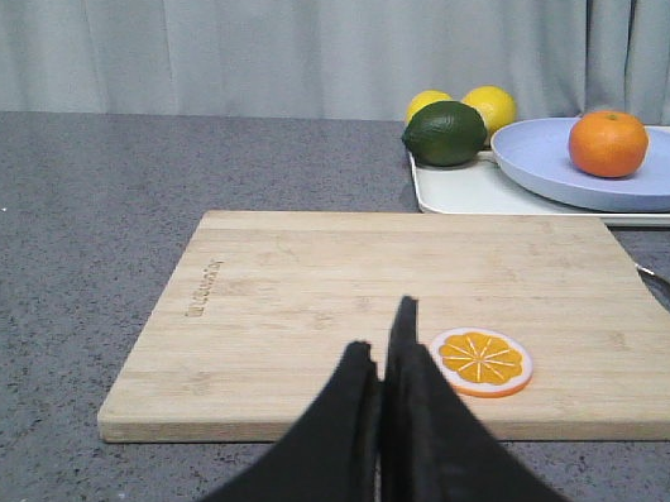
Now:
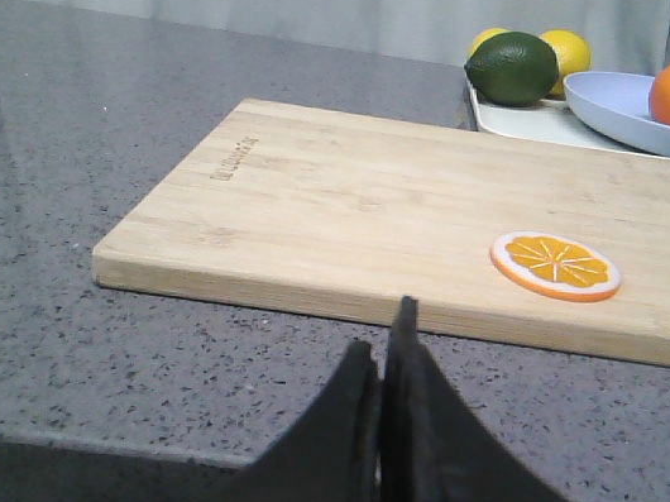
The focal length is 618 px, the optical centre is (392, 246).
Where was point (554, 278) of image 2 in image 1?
[477, 378]
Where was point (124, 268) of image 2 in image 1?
[125, 427]
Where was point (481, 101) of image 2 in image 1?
[421, 168]
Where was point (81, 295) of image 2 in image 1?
[93, 454]
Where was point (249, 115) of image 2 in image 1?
[212, 232]
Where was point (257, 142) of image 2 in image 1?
[221, 264]
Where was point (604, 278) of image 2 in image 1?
[519, 371]
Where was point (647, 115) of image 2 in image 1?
[569, 162]
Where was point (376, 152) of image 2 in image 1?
[326, 256]
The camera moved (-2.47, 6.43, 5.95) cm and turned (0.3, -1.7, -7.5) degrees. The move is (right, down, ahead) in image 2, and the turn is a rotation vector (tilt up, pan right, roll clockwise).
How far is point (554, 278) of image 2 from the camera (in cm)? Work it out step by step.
In image 1: (477, 378)
Lens distortion: small
With the camera's turn undone = (477, 378) rotated by (-0.3, 1.7, 7.5) degrees = (478, 393)
Parallax in y = 393 - 278 = 115 px
Pixels from centre = 393 - 246 = 147 px
Depth = (focal length · move down - pixels from centre · move ahead) / parallax = (618 · 6.43 - 147 · 5.95) / 115 = (3973.74 - 874.65) / 115 = 3099.09 / 115 = 26.9 cm
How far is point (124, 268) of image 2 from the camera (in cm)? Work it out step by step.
In image 1: (125, 427)
Lens distortion: small
With the camera's turn undone = (125, 427) rotated by (-0.3, 1.7, 7.5) degrees = (125, 393)
Parallax in y = 393 - 268 = 125 px
Pixels from centre = 393 - 246 = 147 px
Depth = (focal length · move down - pixels from centre · move ahead) / parallax = (618 · 6.43 - 147 · 5.95) / 125 = (3973.74 - 874.65) / 125 = 3099.09 / 125 = 24.8 cm
